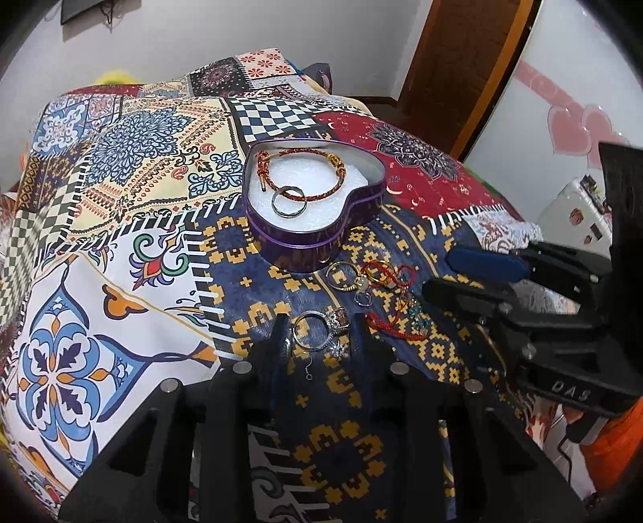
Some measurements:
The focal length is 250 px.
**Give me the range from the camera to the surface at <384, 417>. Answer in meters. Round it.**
0.06 m.

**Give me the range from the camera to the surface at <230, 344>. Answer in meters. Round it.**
0.11 m.

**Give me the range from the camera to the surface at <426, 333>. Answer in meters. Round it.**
0.13 m.

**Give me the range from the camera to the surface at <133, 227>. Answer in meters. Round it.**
0.14 m.

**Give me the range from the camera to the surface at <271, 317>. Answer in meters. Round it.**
0.12 m.

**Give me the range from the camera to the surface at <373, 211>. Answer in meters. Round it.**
0.17 m.

